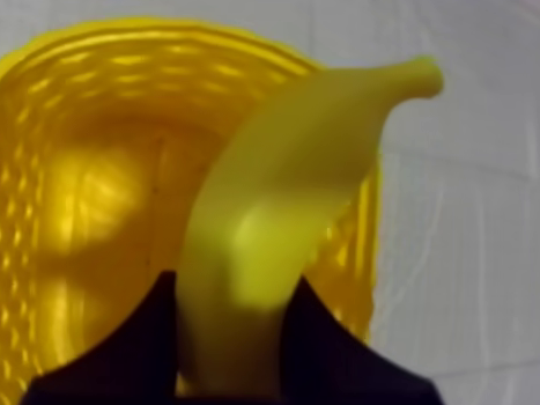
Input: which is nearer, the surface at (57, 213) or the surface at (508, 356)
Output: The surface at (57, 213).
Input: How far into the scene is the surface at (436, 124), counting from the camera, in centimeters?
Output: 33.5 centimeters.
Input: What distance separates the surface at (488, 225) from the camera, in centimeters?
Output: 34.7 centimeters.
